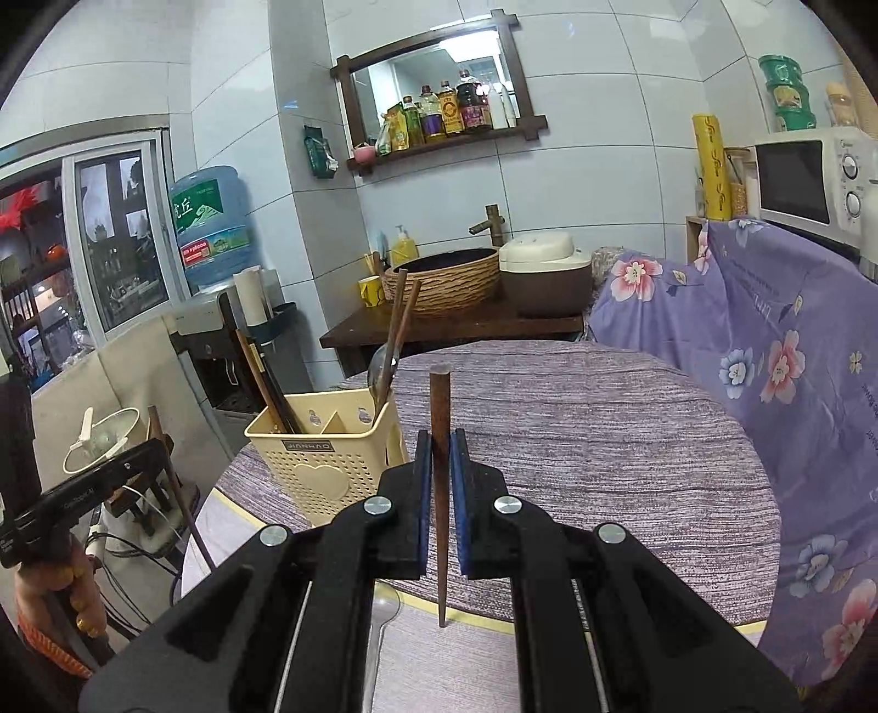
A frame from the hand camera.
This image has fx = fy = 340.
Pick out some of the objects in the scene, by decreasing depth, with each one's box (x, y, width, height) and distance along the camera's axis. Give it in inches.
1. yellow mug: [358, 275, 28, 32], 48.8 in
2. woven basin: [382, 247, 118, 68], 34.8 in
3. paper towel roll: [233, 269, 35, 57], 33.2 in
4. blue water jug: [170, 166, 88, 126], 32.9 in
5. metal spoon: [367, 343, 32, 76], 11.7 in
6. beige plastic utensil basket: [245, 389, 164, 138], 10.2 in

